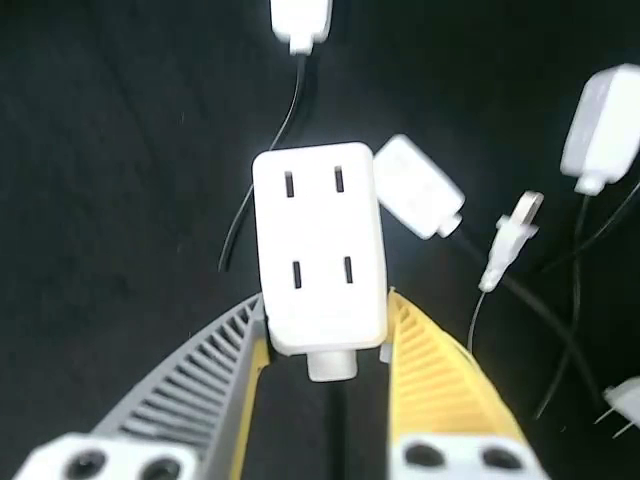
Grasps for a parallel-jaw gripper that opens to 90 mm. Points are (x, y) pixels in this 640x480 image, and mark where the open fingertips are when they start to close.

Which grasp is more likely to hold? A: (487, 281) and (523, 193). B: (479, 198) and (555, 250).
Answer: B

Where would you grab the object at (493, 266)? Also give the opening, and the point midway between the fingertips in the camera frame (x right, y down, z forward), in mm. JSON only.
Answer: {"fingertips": [[473, 218], [537, 261]], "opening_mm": 40, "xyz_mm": [104, 3, 243]}

